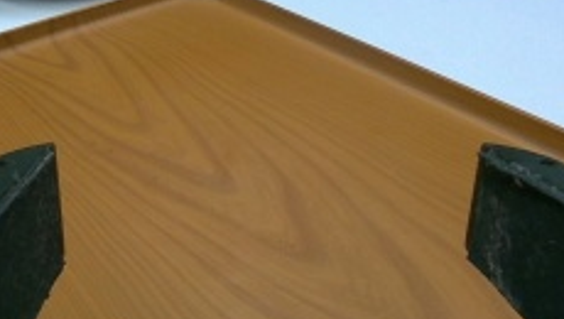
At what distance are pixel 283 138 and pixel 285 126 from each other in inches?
0.40

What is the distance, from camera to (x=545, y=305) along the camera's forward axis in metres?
0.087

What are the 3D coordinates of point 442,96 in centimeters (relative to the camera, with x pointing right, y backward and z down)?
(8.5, -29.7, -3.4)

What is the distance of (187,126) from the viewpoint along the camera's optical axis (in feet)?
0.879

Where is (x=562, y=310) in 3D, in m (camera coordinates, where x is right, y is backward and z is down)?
(0.040, -0.083, 0.022)

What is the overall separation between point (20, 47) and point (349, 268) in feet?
0.846

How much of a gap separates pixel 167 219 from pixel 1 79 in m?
0.160

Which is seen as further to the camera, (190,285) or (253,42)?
(253,42)

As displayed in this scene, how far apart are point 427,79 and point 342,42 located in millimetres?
60

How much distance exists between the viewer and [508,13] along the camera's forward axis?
40.1cm

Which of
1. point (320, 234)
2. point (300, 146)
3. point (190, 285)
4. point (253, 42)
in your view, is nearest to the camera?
point (190, 285)

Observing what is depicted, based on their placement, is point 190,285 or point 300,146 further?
point 300,146

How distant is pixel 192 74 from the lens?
31.0 centimetres

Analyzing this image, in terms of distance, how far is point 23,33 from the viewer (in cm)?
33.0

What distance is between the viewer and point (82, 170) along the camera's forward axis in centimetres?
23.7

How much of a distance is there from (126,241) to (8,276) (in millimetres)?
136

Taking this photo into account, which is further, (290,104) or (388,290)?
(290,104)

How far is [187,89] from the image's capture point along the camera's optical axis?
297 millimetres

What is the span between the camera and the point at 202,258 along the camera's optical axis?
0.201m

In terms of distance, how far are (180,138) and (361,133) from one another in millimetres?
90

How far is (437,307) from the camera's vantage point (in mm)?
192

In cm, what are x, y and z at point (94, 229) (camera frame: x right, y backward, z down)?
(-7.6, -20.9, 2.8)

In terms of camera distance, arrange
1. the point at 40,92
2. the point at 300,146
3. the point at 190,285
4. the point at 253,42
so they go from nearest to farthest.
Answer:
the point at 190,285, the point at 300,146, the point at 40,92, the point at 253,42
